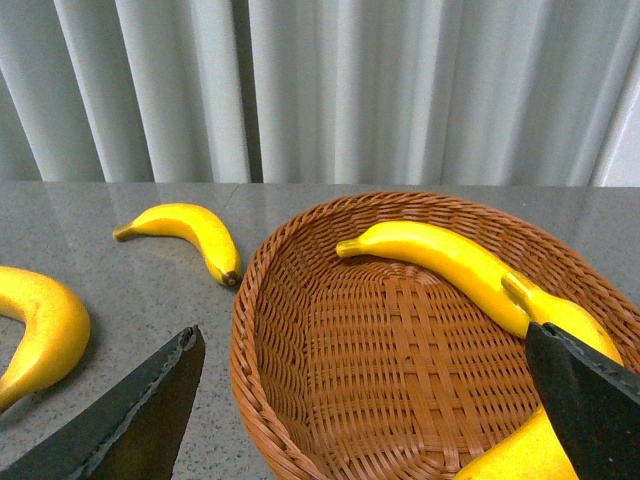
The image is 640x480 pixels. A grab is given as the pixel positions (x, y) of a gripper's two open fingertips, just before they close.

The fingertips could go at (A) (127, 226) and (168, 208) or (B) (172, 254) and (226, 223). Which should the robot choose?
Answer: B

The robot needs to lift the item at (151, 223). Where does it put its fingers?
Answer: [[170, 247], [238, 236]]

